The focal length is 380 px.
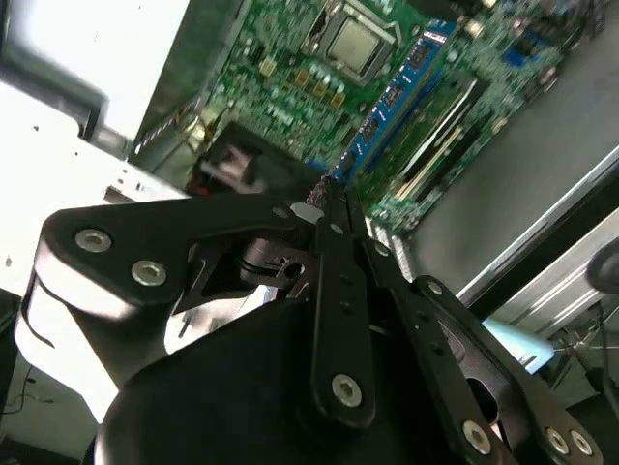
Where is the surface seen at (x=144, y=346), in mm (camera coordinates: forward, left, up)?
(74, 32, -23)

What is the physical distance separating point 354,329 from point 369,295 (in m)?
0.03

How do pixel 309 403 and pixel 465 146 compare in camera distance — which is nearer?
pixel 309 403

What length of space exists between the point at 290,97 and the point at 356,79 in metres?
0.06

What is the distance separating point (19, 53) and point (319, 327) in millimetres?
232

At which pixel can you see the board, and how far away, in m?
(309, 77), 0.339 m

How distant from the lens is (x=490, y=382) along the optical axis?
0.329 feet

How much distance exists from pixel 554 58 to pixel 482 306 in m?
0.22

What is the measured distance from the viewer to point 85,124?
213mm

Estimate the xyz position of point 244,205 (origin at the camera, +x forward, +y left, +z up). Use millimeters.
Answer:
(110, 18, 7)

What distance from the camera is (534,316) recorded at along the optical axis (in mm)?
485

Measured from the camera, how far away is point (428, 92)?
0.33 metres

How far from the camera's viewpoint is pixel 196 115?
1.031ft

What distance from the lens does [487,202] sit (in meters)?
0.31

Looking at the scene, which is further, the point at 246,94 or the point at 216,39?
the point at 246,94

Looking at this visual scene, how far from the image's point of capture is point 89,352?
0.07 meters

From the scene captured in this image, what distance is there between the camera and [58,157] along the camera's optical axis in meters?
0.22

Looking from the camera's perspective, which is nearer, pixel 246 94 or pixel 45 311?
pixel 45 311
